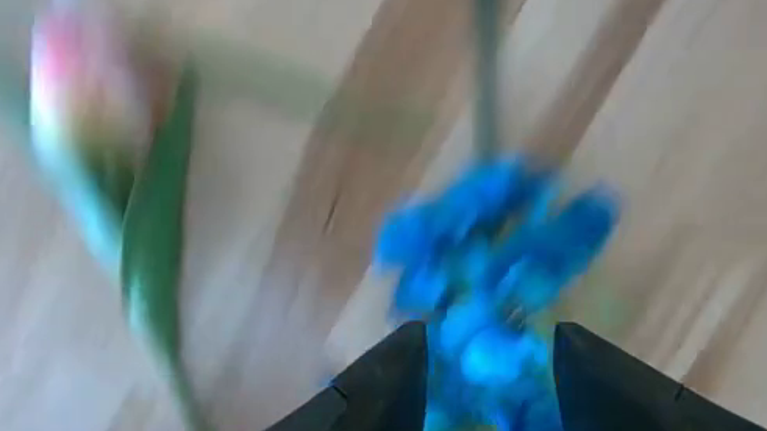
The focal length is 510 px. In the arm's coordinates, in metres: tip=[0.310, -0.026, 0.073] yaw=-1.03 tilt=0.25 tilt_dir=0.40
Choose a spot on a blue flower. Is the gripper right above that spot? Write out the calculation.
Blue flower: at (494, 264)
Going straight down, the gripper lands at: (474, 296)
Gap right in the picture ≈ 0.007 m
Gap up in the picture ≈ 0.011 m
Picture right, in the arm's axes = (cos(yaw), sin(yaw)) = (cos(-1.03), sin(-1.03)) = (0.515, -0.857)
Picture up, in the arm's axes = (-sin(yaw), cos(yaw)) = (0.857, 0.515)
Move = gap right * picture right + gap up * picture up = 0.007 * (0.515, -0.857) + 0.011 * (0.857, 0.515) = (0.013, 0.000) m
New position = tip + move = (0.310, -0.026) + (0.013, 0.000) = (0.323, -0.026) m
Distance to move = sqrt(0.013^2 + 0.000^2) = 0.013 m
Lined up (within 0.02 m)? 0.013 < 0.02, so yes
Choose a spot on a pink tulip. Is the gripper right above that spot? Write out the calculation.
Pink tulip: at (80, 85)
Going straight down, the gripper lands at: (474, 296)
Gap right in the picture ≈ -0.139 m
Gap up in the picture ≈ 0.075 m
Picture right, in the arm's axes = (cos(yaw), sin(yaw)) = (cos(-1.03), sin(-1.03)) = (0.515, -0.857)
Picture up, in the arm's axes = (-sin(yaw), cos(yaw)) = (0.857, 0.515)
Move = gap right * picture right + gap up * picture up = -0.139 * (0.515, -0.857) + 0.075 * (0.857, 0.515) = (-0.007, 0.158) m
New position = tip + move = (0.310, -0.026) + (-0.007, 0.158) = (0.303, 0.132) m
Distance to move = sqrt((-0.007)^2 + 0.158^2) = 0.158 m
Lined up (within 0.02 m)? 0.158 >= 0.02, so no
